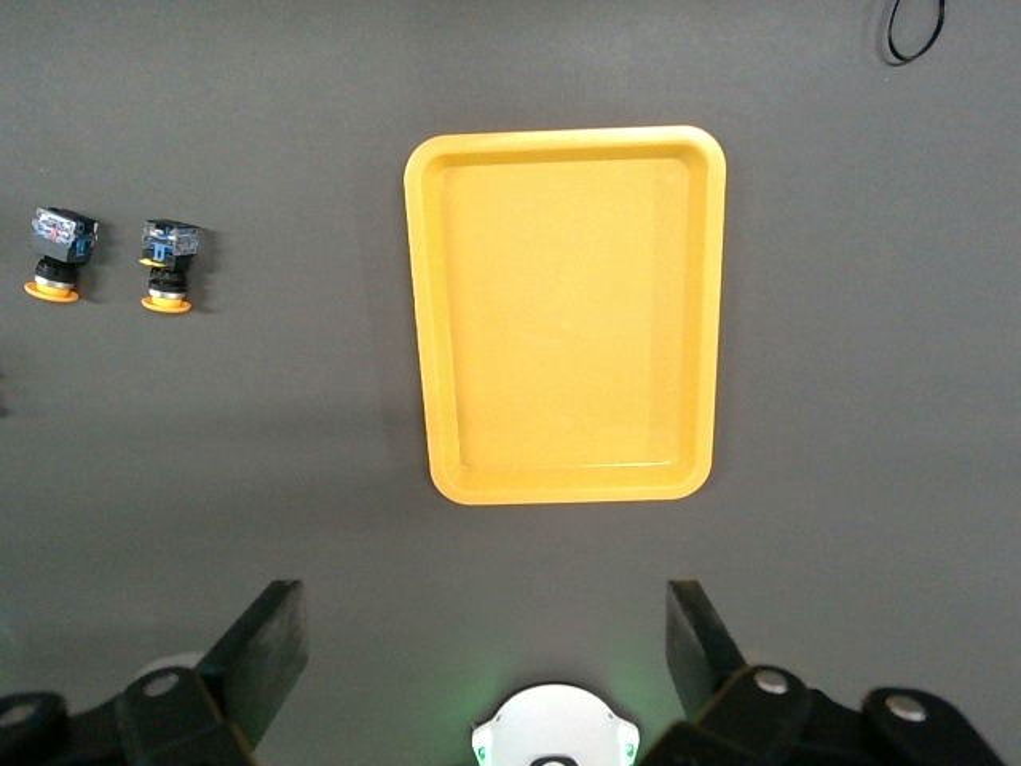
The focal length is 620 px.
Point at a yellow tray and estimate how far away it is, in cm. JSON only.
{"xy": [562, 311], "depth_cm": 56.8}
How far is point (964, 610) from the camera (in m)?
0.65
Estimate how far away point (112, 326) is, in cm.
58.6
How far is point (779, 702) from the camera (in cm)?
9.8
